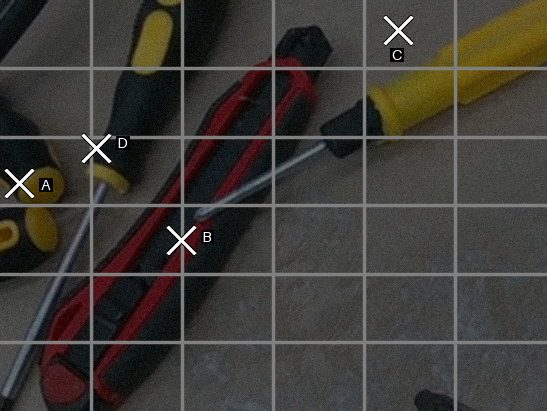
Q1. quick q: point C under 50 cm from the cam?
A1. yes

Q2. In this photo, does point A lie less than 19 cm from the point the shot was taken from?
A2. no

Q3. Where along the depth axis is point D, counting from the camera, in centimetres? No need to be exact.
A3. 29 cm

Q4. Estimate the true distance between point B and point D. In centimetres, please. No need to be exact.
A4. 5 cm

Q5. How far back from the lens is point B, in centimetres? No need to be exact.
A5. 27 cm

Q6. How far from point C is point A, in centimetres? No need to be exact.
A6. 15 cm

